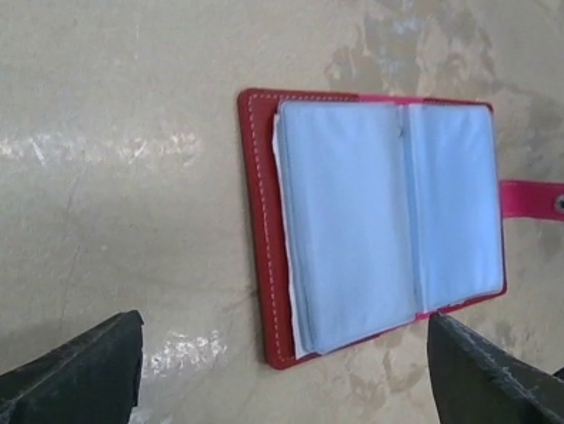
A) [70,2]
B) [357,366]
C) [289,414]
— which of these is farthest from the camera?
[357,366]

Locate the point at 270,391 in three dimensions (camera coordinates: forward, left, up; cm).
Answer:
(20.8, 0.4, -6.8)

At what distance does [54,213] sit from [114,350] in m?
0.057

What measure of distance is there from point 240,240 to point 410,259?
8.3 cm

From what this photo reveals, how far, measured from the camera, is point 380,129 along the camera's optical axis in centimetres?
23.0

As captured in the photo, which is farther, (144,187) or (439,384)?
(144,187)

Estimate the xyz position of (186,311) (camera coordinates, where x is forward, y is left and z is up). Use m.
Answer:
(0.188, 0.032, -0.034)

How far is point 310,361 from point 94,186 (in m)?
0.108

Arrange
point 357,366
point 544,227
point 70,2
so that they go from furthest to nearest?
point 544,227, point 357,366, point 70,2

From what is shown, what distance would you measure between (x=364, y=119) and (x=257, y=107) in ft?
0.157

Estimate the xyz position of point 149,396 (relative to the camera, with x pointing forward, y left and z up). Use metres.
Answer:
(0.180, 0.043, -0.060)

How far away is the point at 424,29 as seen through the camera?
0.268 m

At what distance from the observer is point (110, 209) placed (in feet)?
0.571

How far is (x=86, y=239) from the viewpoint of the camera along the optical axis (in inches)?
6.67

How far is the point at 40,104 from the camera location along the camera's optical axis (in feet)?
0.534

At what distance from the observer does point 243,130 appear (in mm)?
202

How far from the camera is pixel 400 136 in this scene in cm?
24.1

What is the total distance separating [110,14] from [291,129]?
0.230 ft

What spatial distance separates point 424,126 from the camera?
0.822 feet

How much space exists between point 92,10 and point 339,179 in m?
0.102

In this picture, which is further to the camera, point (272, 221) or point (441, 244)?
point (441, 244)

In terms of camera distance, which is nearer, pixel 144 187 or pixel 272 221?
pixel 144 187

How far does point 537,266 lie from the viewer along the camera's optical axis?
0.330 m
